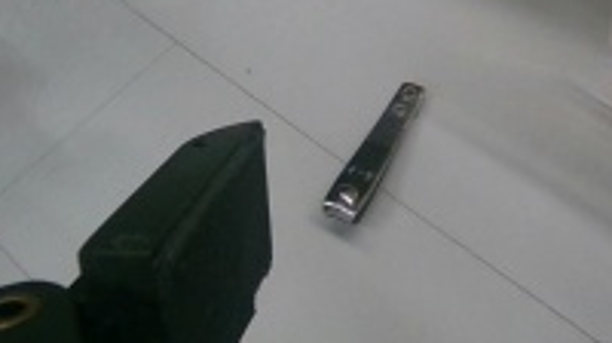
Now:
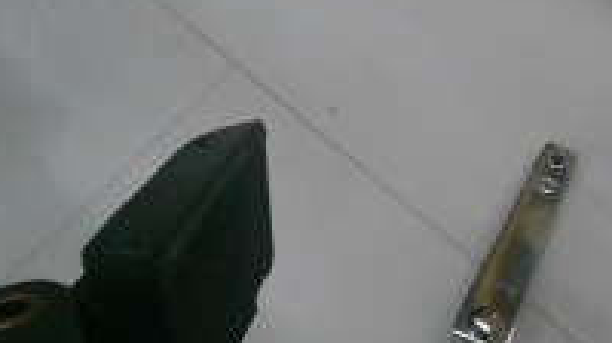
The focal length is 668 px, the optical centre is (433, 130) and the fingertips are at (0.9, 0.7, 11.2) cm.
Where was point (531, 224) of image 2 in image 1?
[386, 134]
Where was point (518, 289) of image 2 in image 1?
[374, 175]
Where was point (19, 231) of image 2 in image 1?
[7, 161]
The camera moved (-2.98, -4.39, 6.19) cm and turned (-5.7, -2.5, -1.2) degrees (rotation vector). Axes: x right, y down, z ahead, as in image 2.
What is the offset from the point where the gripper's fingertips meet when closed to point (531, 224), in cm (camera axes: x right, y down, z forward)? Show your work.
Same point in image 1: (386, 134)
Lens distortion: small
Corrected for the turn = (386, 134) rotated by (5.7, 2.5, 1.2) degrees = (416, 67)
Parallax in y = 67 - 224 = -157 px
Pixels from centre = 67 - 130 = -63 px
Depth = (focal length * move down - pixels from centre * move ahead) / parallax = (668 * (-4.39) - (-63) * 6.19) / (-157) = (-2932.52 - (-389.97)) / (-157) = -2542.55 / (-157) = 16.2 cm
Right of the camera = (x - centre x) * depth / focal length = (531 - 433) * 16.2 / 668 = 2.4 cm
Down from the camera = (y - centre y) * depth / focal length = (224 - 130) * 16.2 / 668 = 2.3 cm
Offset = (right, down, depth) - fingertips = (2.4, 2.3, 16.2) - (0.9, 0.7, 11.2) = (1.5, 1.6, 5.0) cm
Between the fingers? no
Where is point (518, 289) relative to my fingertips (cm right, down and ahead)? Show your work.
Same point in image 1: (374, 175)
Lens distortion: small
Corrected for the turn = (374, 175) rotated by (5.7, 2.5, 1.2) degrees = (403, 107)
Parallax in y = 107 - 289 = -182 px
Pixels from centre = 107 - 130 = -23 px
Depth = (focal length * move down - pixels from centre * move ahead) / parallax = (668 * (-4.39) - (-23) * 6.19) / (-182) = (-2932.52 - (-142.37)) / (-182) = -2790.15 / (-182) = 15.3 cm
Right of the camera = (x - centre x) * depth / focal length = (518 - 433) * 15.3 / 668 = 1.9 cm
Down from the camera = (y - centre y) * depth / focal length = (289 - 130) * 15.3 / 668 = 3.6 cm
Offset = (right, down, depth) - fingertips = (1.9, 3.6, 15.3) - (0.9, 0.7, 11.2) = (1.0, 2.9, 4.1) cm
Between the fingers? no
